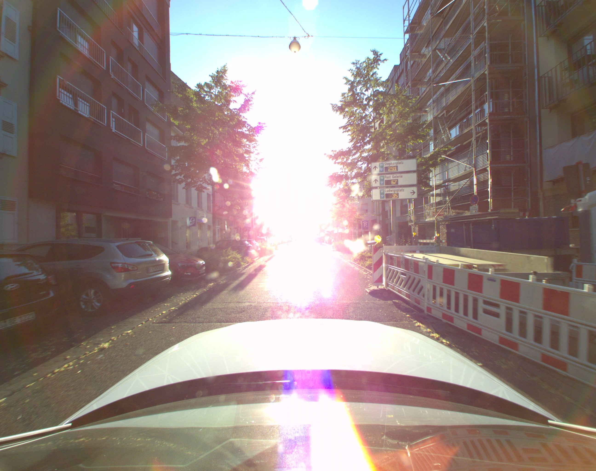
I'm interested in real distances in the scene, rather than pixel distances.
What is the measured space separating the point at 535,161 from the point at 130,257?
14.5 m

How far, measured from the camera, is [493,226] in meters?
5.96

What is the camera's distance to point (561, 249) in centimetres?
583

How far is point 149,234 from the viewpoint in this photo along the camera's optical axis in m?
15.2

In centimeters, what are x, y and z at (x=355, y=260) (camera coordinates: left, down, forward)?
(-301, 146, 1258)

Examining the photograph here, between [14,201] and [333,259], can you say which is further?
[333,259]

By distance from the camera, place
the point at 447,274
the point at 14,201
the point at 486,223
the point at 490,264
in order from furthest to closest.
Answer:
1. the point at 14,201
2. the point at 486,223
3. the point at 490,264
4. the point at 447,274

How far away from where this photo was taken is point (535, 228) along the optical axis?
6.00 metres

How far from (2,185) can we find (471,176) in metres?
19.2

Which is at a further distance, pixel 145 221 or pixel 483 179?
pixel 145 221

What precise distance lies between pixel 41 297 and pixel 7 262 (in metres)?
0.67

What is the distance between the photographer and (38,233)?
867cm

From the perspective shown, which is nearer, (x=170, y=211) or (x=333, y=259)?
(x=333, y=259)

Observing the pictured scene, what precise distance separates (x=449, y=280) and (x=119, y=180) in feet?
52.4

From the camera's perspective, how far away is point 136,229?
54.7 feet

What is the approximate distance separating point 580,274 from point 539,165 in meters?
7.30

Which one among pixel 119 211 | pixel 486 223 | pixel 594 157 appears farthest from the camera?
pixel 119 211

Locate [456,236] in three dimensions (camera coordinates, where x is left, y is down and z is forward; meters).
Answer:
(-5.18, 0.07, 7.48)

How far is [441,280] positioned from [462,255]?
8.71 ft

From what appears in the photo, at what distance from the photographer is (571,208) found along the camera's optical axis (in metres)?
4.65

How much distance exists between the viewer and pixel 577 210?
14.6 ft

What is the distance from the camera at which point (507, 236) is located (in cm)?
598

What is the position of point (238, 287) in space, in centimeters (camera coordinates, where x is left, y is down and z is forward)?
(205, 167, 711)
